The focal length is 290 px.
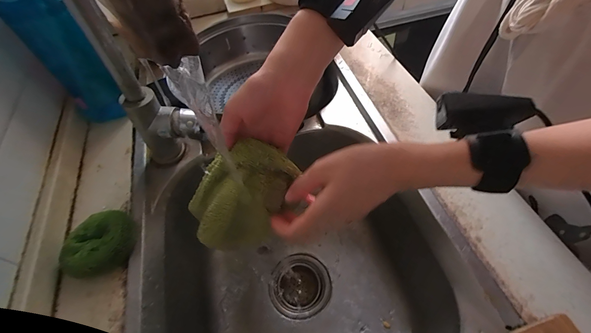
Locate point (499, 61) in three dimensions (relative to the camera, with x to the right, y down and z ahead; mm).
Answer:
(270, -138, 384)

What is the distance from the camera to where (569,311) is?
0.30 metres

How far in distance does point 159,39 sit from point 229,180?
182 millimetres

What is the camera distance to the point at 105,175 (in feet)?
1.44

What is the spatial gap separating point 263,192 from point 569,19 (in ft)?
1.12

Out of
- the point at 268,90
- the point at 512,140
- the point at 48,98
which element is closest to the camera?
the point at 512,140

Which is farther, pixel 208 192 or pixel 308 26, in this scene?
pixel 208 192

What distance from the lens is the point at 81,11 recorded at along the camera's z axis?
0.938 ft

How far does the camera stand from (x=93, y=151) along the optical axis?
0.47m

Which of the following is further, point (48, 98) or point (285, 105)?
point (48, 98)

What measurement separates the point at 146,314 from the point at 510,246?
0.42 m

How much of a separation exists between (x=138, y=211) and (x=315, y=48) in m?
0.31

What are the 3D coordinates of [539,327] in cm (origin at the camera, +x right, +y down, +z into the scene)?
(22.9, 15.0, 27.2)

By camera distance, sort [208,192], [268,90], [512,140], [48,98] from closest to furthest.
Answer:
1. [512,140]
2. [268,90]
3. [208,192]
4. [48,98]

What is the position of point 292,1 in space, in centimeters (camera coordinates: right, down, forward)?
(-0.6, -37.8, 66.6)

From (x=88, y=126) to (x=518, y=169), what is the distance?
0.60m

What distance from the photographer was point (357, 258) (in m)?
0.53

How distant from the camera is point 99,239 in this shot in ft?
1.15

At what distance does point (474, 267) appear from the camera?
1.083 feet

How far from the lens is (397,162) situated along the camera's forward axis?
0.786 feet

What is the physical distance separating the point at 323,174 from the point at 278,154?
7.2 centimetres

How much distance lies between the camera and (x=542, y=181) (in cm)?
21.8

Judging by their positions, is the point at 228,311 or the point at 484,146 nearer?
the point at 484,146
